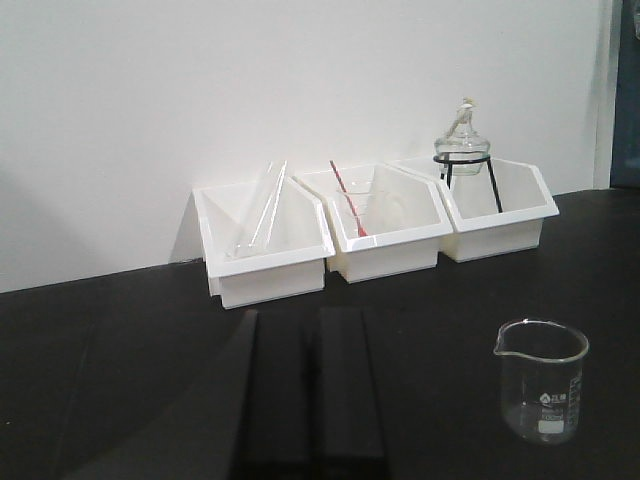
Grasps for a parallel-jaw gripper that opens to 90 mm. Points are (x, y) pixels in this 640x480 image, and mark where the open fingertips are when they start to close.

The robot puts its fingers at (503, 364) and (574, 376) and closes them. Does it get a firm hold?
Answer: No

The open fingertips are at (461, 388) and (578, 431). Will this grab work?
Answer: No

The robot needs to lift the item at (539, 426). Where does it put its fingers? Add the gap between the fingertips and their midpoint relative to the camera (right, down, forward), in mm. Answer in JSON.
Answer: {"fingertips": [[488, 352], [598, 386]], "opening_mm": 77, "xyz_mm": [172, 112, 369]}

